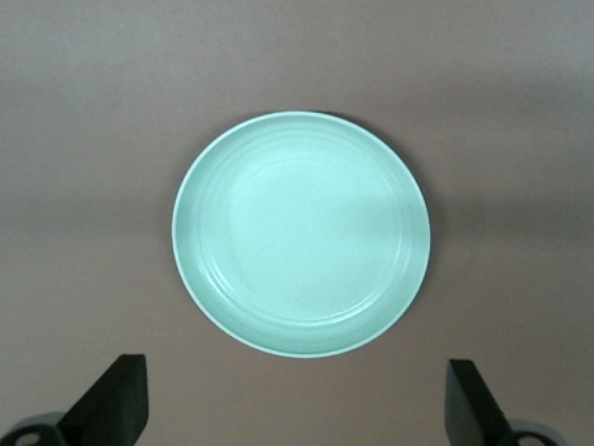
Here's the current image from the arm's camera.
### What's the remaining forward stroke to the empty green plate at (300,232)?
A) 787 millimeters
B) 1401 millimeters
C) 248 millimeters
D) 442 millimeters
C)

